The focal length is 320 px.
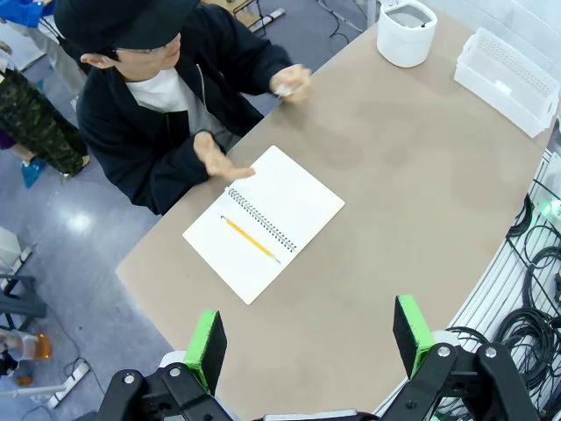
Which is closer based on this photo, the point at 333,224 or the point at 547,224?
the point at 333,224

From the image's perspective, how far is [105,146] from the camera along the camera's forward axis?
58.9 cm

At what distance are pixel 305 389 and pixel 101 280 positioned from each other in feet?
4.87

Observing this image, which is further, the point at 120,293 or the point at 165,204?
the point at 120,293

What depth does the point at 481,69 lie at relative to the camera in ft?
2.28

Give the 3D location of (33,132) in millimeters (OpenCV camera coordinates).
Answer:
(-1386, -466, 1364)

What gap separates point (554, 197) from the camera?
663 mm

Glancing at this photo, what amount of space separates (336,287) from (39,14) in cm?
167.2

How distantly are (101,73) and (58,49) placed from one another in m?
1.52

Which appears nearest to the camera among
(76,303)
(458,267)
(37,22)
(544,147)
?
(458,267)

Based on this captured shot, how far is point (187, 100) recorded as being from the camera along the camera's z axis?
680 millimetres

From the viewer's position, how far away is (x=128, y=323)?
1483 millimetres

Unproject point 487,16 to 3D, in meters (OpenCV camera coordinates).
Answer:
(1.242, -1.184, 1.329)

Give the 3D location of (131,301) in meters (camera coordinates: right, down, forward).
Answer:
(-0.788, 0.459, 1.518)

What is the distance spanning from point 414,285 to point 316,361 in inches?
9.28

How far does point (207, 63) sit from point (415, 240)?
0.58 m

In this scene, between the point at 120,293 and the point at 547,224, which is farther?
the point at 120,293

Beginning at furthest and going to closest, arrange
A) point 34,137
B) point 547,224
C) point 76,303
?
point 76,303
point 34,137
point 547,224

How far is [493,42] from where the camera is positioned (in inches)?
25.69

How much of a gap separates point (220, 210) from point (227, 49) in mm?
377

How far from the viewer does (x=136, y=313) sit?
4.900ft

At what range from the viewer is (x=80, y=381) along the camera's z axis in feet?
4.61

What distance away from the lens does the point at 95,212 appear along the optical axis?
171.3 centimetres
